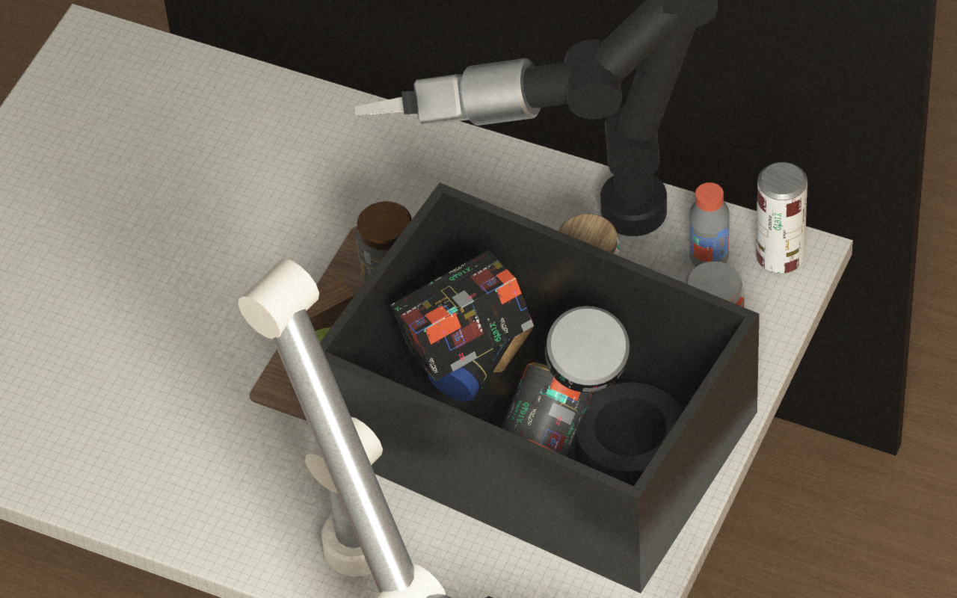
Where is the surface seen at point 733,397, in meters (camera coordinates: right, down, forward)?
(0.263, 0.101, 3.434)

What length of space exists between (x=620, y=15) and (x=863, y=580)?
81.9cm

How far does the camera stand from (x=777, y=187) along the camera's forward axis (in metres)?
3.55

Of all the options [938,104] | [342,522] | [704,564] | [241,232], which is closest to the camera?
[342,522]

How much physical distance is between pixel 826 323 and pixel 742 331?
0.79 metres

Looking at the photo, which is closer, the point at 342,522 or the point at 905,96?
the point at 342,522

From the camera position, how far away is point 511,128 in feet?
13.54

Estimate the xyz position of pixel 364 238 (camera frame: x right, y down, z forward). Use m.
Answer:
(-0.122, -0.065, 3.556)

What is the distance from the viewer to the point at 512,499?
11.152 ft

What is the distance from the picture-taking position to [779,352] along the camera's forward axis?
3585mm

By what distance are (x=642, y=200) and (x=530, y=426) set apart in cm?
36.7

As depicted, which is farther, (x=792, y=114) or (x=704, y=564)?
(x=704, y=564)

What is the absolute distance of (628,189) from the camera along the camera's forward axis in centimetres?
365.2

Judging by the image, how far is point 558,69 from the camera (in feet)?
11.33

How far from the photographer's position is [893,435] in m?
4.28

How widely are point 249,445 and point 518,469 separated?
13.61 inches

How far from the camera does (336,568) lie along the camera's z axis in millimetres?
3430
